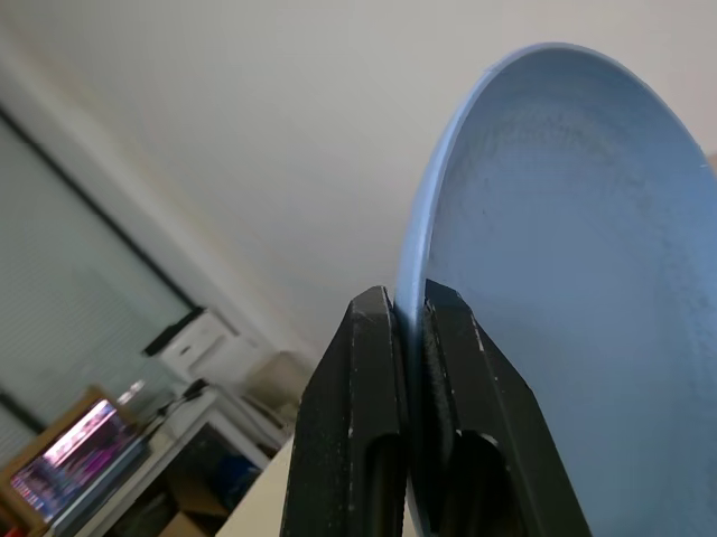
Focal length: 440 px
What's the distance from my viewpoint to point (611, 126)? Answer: 16.5 centimetres
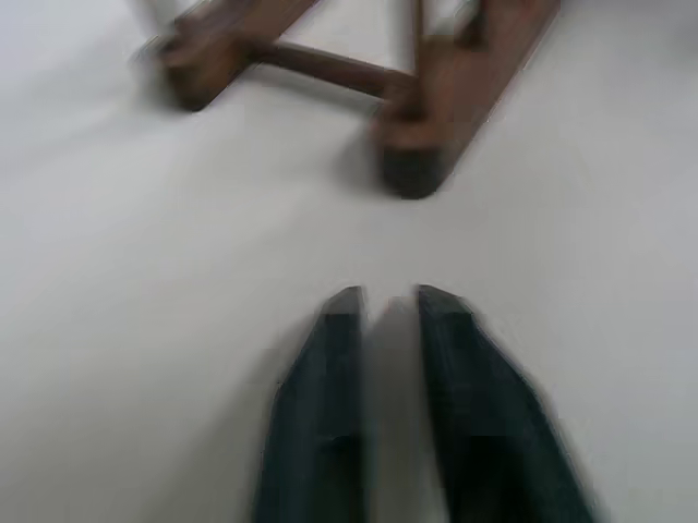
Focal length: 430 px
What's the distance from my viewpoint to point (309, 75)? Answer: 16.9 centimetres
